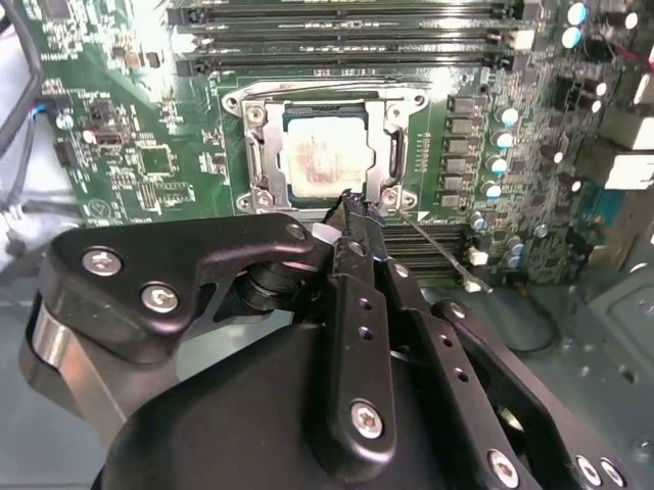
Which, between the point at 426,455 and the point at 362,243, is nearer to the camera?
the point at 426,455

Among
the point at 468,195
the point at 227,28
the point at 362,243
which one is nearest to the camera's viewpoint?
the point at 362,243

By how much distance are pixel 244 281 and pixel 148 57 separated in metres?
0.14

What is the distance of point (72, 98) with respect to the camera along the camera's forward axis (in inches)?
7.91

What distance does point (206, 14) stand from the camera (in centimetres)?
17.8

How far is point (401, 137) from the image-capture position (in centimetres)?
21.0

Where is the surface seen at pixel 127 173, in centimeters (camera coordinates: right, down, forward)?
(-10.9, -3.9, 22.2)

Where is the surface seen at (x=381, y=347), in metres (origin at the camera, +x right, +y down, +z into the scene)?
(0.011, 0.021, 0.080)

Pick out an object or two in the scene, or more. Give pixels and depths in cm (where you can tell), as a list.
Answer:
- thin wire locking lever (441, 251)
- cpu cover (391, 143): 20.9 cm

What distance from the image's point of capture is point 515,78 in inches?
7.79

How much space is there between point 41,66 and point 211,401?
0.685 ft

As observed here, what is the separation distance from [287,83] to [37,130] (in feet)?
0.47

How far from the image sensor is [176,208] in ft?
0.77

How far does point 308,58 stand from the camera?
0.625 feet

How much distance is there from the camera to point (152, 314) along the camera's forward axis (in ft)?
0.22

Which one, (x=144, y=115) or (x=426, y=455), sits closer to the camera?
(x=426, y=455)

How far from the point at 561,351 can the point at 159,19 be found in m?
0.26

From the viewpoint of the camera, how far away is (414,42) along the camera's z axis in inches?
7.39
